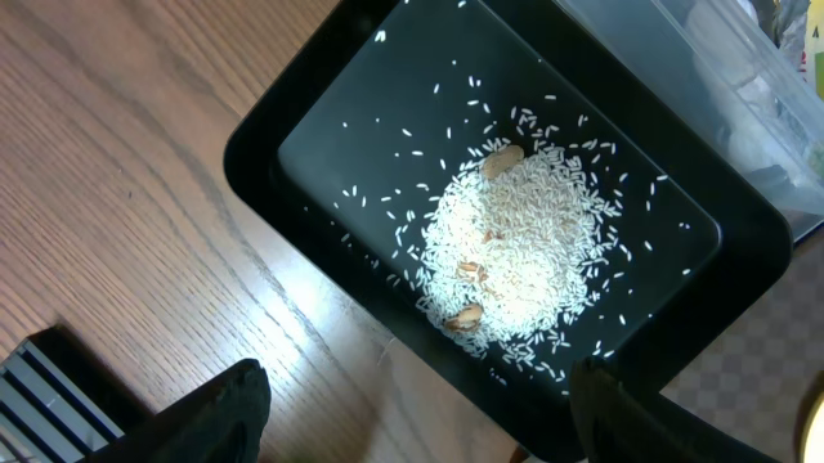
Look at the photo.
[INFO] the black tray located at <299, 158> lateral offset: Left by 3 inches
[INFO] tool tip to the black tray located at <299, 158> along axis: 7 inches
